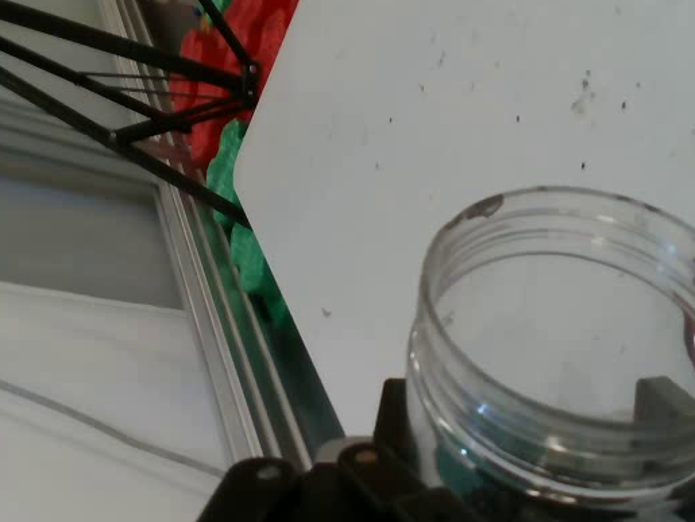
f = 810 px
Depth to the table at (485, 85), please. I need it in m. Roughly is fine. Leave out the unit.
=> 0.52
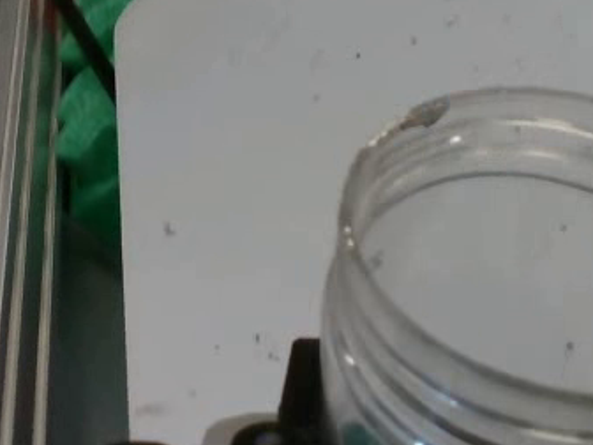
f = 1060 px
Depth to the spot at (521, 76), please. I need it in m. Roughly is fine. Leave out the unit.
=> 0.55
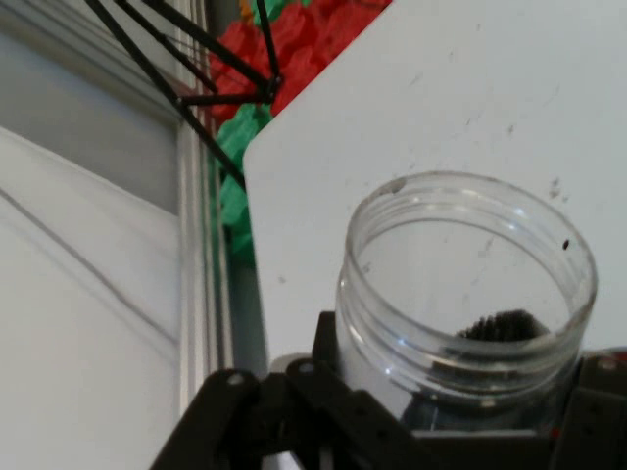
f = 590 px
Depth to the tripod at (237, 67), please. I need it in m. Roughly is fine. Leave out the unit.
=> 0.99
